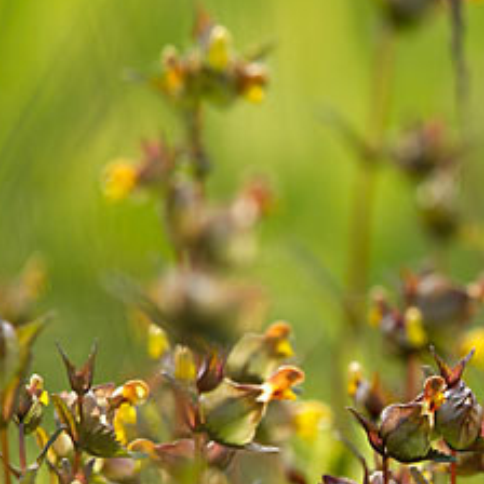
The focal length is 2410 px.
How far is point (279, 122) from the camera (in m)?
0.721
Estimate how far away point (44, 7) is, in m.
0.702
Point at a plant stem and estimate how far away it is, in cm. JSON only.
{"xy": [370, 173], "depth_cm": 53.1}
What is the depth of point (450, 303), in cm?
43.0
